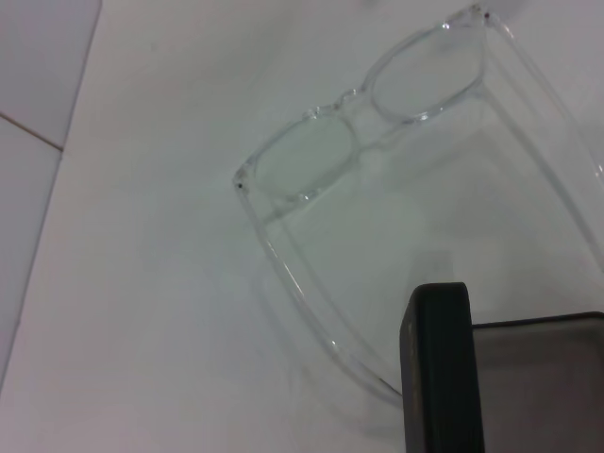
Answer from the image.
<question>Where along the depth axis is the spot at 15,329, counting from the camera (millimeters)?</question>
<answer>Roughly 382 mm</answer>
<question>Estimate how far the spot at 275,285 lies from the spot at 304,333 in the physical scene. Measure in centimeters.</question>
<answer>Roughly 3.2 cm</answer>
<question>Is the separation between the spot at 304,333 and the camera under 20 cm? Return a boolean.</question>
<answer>False</answer>
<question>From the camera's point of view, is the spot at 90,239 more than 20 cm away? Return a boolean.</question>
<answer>True</answer>
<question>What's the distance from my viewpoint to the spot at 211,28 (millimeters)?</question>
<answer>Roughly 400 mm</answer>
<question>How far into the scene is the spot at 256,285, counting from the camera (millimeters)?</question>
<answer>Roughly 303 mm</answer>
